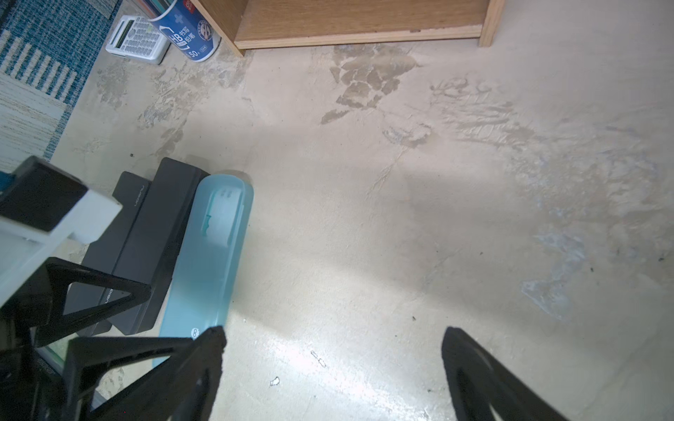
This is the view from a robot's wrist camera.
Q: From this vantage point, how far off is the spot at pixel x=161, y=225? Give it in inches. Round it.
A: 11 inches
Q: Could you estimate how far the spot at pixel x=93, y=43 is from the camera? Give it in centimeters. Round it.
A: 53 centimeters
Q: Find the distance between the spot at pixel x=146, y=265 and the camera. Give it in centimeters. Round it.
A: 28 centimeters
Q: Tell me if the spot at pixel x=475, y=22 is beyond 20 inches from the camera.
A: Nope
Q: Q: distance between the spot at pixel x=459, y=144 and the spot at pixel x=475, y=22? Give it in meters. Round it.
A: 0.11 meters
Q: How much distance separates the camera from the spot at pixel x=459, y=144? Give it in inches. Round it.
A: 9 inches
